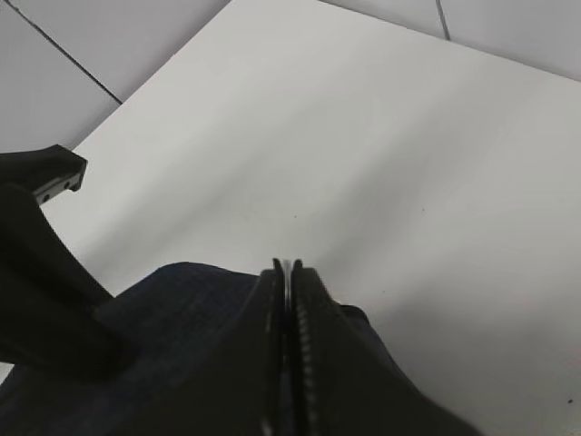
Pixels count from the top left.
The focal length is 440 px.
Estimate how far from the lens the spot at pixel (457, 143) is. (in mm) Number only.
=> 358
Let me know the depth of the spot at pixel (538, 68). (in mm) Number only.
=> 355
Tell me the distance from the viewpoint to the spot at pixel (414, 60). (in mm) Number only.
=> 432
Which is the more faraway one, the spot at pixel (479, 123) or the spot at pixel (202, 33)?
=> spot at pixel (202, 33)
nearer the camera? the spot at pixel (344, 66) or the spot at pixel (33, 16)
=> spot at pixel (344, 66)
